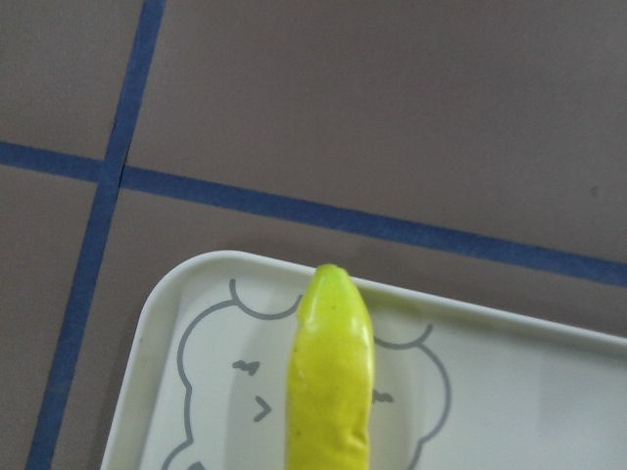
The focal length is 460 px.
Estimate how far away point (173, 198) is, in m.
0.195
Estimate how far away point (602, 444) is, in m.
0.186
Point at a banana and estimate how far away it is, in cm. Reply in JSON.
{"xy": [331, 361], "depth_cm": 15.6}
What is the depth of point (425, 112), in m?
0.201
